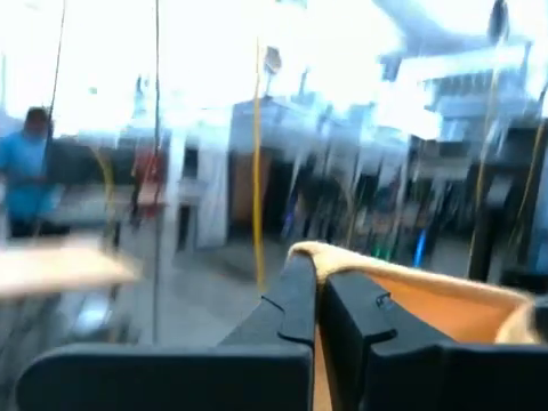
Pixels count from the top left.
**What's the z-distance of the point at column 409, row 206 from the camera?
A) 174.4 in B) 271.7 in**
A)

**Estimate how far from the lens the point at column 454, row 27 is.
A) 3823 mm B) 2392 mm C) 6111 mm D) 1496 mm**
A)

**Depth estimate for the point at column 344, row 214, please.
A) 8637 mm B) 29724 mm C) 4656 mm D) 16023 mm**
C)

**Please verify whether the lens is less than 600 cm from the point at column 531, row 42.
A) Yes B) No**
A)

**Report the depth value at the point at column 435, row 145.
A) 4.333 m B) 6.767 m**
A)

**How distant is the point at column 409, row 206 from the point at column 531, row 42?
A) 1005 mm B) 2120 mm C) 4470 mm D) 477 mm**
B)

